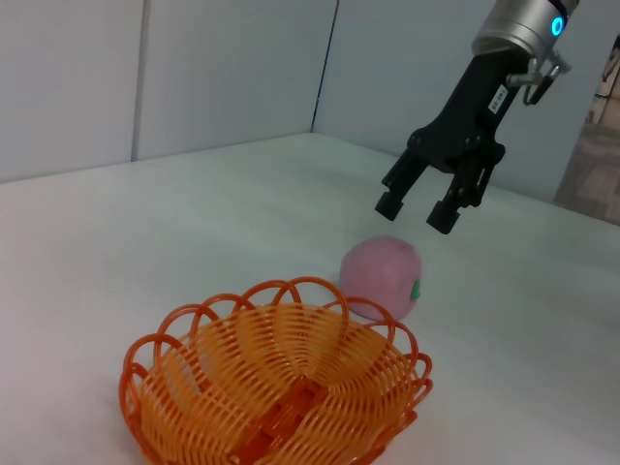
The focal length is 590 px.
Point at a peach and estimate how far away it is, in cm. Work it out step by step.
Pixel: (382, 276)
Edges: (345, 254), (419, 289)
Size in the image = sqrt((419 - 345)**2 + (289 - 254)**2) = 82 px
Real size ~ 5.6 cm
Distance = focal length * real size / size in the image = 590 * 5.6 / 82 = 40.3 cm
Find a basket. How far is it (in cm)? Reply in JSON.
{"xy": [276, 384], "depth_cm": 30.3}
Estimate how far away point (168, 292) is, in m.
0.390
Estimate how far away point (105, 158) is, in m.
0.589
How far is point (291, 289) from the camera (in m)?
0.340
